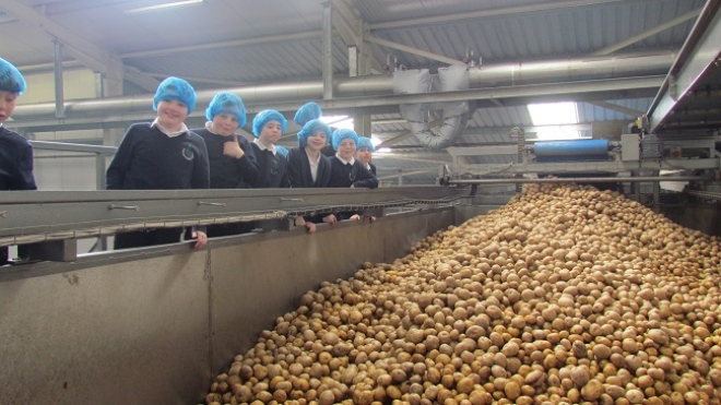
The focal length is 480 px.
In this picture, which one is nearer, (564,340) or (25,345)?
(25,345)

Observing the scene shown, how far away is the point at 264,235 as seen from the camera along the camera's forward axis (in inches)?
91.8

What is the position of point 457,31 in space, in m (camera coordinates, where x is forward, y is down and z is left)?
(7.31, -2.60, -1.47)

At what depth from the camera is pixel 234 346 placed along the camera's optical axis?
2.13 meters

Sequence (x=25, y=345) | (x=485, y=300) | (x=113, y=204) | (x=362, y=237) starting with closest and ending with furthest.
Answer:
(x=25, y=345), (x=113, y=204), (x=485, y=300), (x=362, y=237)

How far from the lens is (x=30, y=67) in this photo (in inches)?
383

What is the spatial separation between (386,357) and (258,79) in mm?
8285

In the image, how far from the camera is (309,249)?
274 centimetres

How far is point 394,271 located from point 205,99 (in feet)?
17.7

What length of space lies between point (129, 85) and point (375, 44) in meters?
5.01

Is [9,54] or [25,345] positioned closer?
[25,345]

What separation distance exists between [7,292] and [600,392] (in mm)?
1915

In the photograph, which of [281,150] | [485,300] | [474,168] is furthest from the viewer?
[474,168]

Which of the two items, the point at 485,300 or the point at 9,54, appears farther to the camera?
the point at 9,54

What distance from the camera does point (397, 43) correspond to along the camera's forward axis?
7695mm

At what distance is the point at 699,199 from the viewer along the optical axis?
470 cm

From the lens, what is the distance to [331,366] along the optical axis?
2107mm

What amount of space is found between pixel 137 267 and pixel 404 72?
18.3 feet

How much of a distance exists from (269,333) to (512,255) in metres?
1.48

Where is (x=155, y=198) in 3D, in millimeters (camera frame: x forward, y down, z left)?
(1730, -16, 736)

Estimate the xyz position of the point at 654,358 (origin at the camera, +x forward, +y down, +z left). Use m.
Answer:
(1.91, 0.62, -1.17)

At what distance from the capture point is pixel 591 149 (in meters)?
4.84

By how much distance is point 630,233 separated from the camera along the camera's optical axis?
3.53 meters
